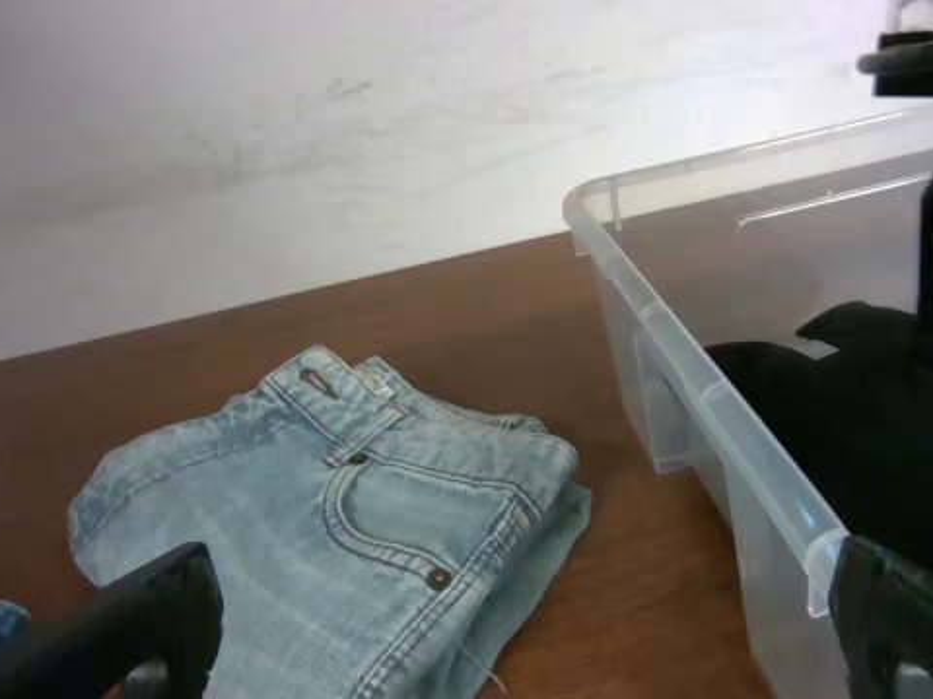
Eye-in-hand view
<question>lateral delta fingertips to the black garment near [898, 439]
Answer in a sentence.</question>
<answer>The lateral move that lines the hand up with the black garment near [898, 439] is 0.145 m to the right.</answer>
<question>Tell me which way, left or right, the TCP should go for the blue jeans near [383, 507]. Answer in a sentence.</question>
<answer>The blue jeans near [383, 507] lie to the gripper's left.</answer>
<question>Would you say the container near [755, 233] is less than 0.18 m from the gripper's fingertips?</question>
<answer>No</answer>
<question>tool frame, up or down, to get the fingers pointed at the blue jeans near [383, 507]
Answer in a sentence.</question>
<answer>In the end effector's frame, the vertical direction toward the blue jeans near [383, 507] is down.</answer>
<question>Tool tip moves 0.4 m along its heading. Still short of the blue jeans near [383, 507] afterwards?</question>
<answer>No</answer>
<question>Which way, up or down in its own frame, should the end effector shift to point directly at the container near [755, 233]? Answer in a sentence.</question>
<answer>In the end effector's frame, pointing straight at the container near [755, 233] requires the gripper to move down.</answer>
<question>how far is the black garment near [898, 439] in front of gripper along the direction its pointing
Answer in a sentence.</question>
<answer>Moving straight along its axis, the tool tip reaches the level of the black garment near [898, 439] after 0.136 m.</answer>
